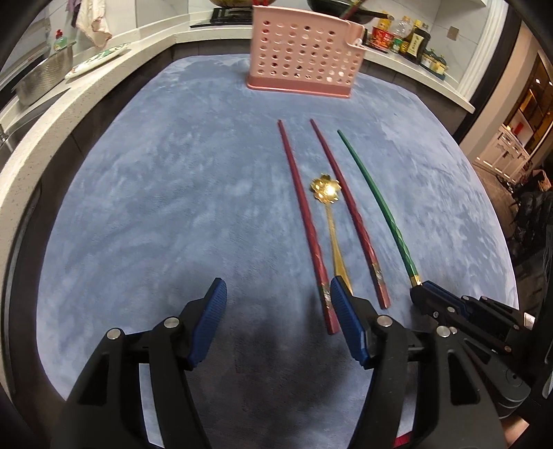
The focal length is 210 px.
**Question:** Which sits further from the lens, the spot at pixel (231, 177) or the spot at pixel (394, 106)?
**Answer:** spot at pixel (394, 106)

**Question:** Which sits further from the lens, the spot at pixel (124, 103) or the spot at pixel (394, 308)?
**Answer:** spot at pixel (124, 103)

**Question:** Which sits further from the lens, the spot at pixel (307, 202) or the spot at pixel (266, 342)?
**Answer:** spot at pixel (307, 202)

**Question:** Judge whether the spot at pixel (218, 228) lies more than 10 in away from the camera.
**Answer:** no

